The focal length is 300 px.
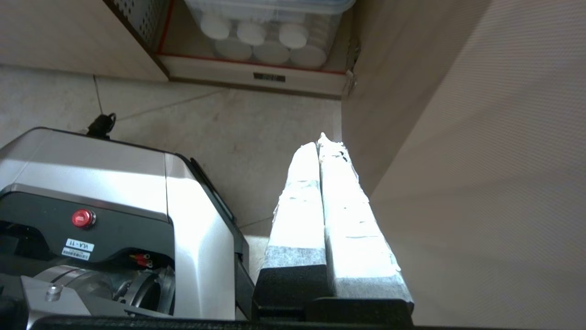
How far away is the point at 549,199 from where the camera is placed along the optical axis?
0.121 metres

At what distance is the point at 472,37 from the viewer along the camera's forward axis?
0.173m

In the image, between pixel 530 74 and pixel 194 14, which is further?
pixel 194 14

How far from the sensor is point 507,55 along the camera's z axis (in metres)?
0.144

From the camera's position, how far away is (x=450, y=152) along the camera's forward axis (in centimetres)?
19.6

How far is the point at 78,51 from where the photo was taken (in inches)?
23.20

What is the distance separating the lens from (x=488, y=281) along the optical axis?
159 mm

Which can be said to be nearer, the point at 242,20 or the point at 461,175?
the point at 461,175

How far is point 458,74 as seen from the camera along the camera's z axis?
0.188 metres

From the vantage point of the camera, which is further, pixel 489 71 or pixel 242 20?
pixel 242 20

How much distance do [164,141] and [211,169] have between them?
0.136 meters

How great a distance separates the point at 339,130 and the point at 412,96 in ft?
1.547

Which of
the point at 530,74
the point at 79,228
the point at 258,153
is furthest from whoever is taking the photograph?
the point at 258,153

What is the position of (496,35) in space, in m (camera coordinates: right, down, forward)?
(0.104, -0.067, 0.151)

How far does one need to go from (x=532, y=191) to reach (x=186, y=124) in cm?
71.3

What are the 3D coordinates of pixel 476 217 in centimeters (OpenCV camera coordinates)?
(10.4, 3.0, 16.8)

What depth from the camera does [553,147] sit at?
118 mm

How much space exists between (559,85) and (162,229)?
46.2 centimetres

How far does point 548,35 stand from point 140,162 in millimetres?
481

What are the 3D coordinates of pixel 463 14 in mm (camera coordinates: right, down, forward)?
(105, -94, 182)

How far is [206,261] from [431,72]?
1.263 ft

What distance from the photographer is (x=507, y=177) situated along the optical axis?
144mm

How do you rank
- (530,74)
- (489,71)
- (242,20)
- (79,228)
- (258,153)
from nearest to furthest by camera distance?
(530,74), (489,71), (79,228), (242,20), (258,153)
